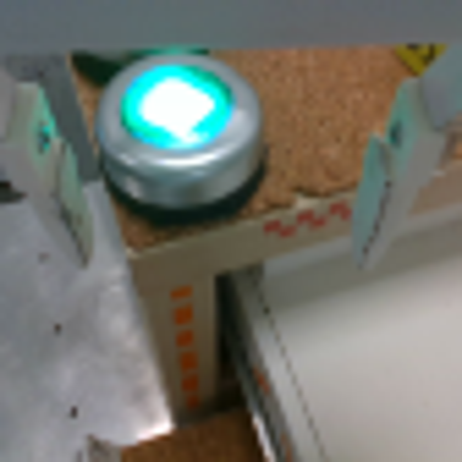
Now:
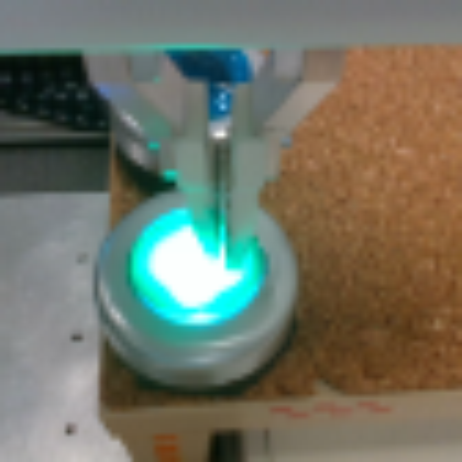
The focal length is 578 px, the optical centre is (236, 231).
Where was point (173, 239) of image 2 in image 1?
[153, 91]
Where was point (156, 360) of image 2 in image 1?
[167, 181]
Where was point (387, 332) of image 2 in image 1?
[339, 146]
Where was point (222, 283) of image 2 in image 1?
[204, 112]
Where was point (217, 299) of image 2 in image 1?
[203, 124]
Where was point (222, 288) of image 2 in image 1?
[205, 116]
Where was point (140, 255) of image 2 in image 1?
[130, 107]
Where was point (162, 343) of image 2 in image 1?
[168, 165]
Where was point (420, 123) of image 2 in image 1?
out of view
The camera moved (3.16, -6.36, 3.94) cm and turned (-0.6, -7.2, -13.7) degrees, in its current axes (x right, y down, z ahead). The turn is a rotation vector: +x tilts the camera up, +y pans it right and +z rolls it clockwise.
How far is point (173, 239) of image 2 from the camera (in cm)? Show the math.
In image 1: (153, 91)
Lens distortion: small
Corrected for the turn = (153, 91) rotated by (0.6, 7.2, 13.7) degrees = (261, 79)
Parallax in y = 79 - 239 = -160 px
Pixels from centre = 79 - 231 = -152 px
Depth = (focal length · move down - pixels from centre · move ahead) / parallax = (578 · (-6.36) - (-152) · 3.94) / (-160) = (-3676.08 - (-598.88)) / (-160) = -3077.2 / (-160) = 19.2 cm
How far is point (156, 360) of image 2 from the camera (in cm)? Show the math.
In image 1: (167, 181)
Lens distortion: small
Corrected for the turn = (167, 181) rotated by (0.6, 7.2, 13.7) degrees = (254, 169)
Parallax in y = 169 - 360 = -191 px
Pixels from centre = 169 - 231 = -62 px
Depth = (focal length · move down - pixels from centre · move ahead) / parallax = (578 · (-6.36) - (-62) · 3.94) / (-191) = (-3676.08 - (-244.28)) / (-191) = -3431.8 / (-191) = 18.0 cm
